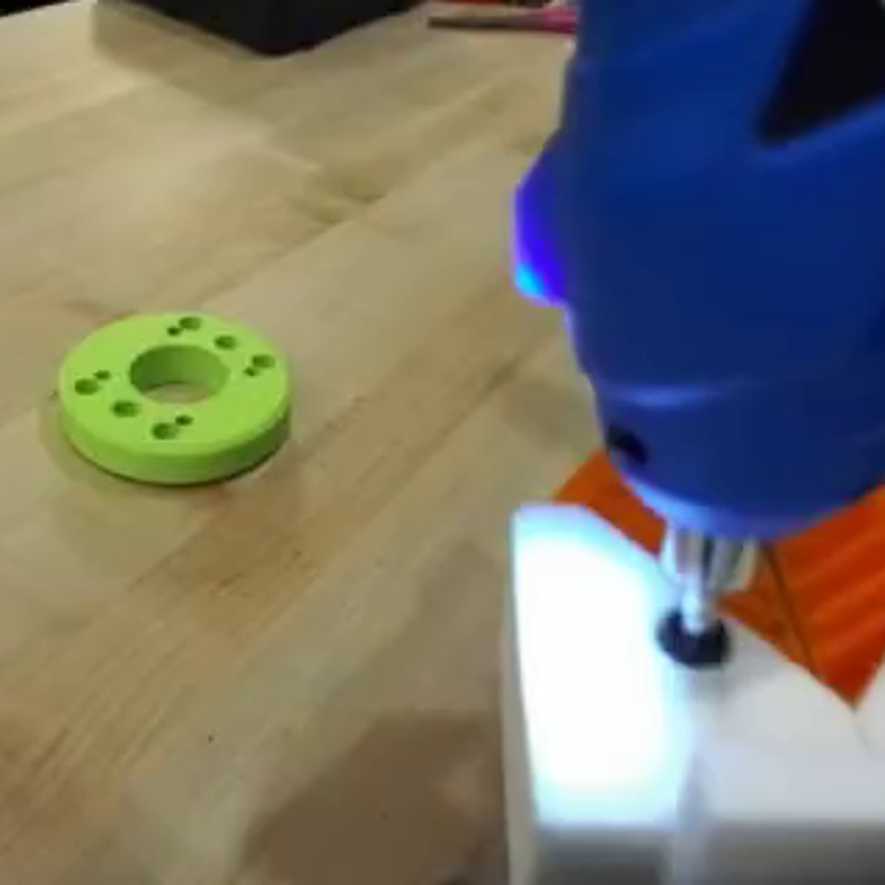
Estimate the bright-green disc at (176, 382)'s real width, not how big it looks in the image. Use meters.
Approximately 0.084 m.

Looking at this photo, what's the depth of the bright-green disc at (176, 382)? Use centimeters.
Approximately 41.8 cm.

